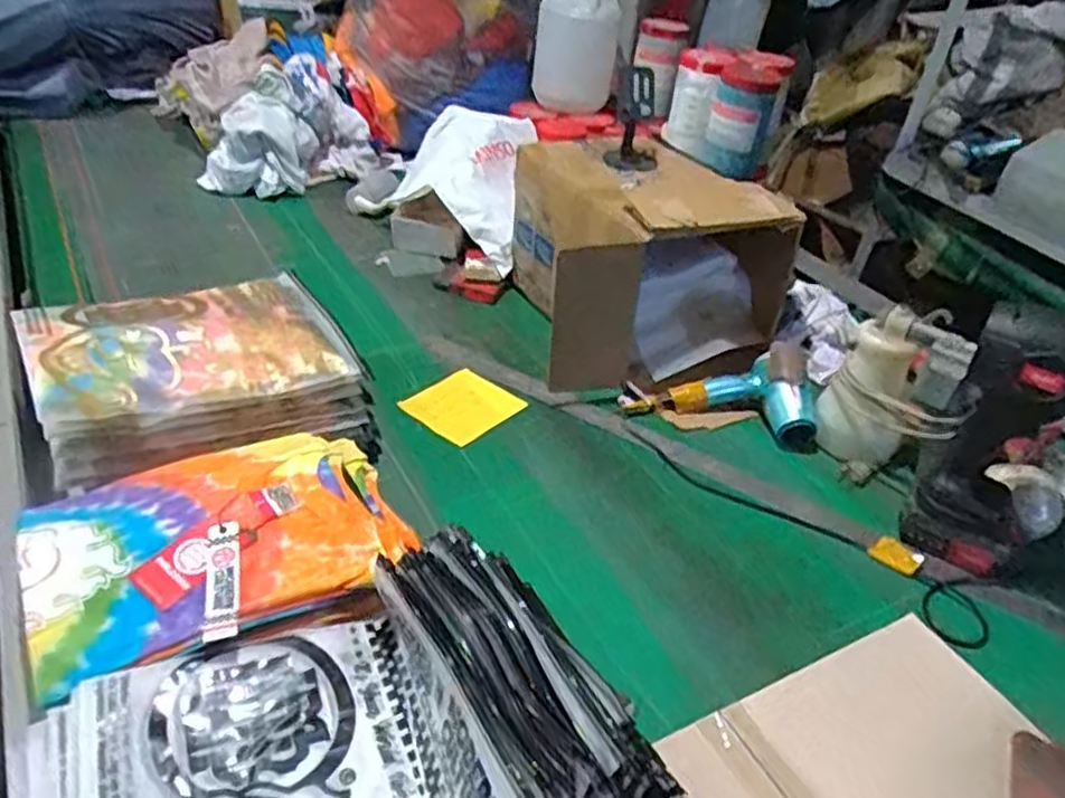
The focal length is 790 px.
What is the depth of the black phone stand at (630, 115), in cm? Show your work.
Endpoints: (630, 64), (630, 171)
Real size ≈ 15.8 cm
Apparent size = 171 - 64 = 107 px
Depth = focal length * real size / apparent size = 790 * 15.8 / 107 = 116.7 cm
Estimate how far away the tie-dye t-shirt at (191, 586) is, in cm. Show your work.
Endpoints: (29, 669), (410, 526)
Real size ≈ 36.8 cm
Apparent size = sqrt((410 - 29)^2 + (669 - 526)^2) = 407 px
Depth = focal length * real size / apparent size = 790 * 36.8 / 407 = 71.4 cm
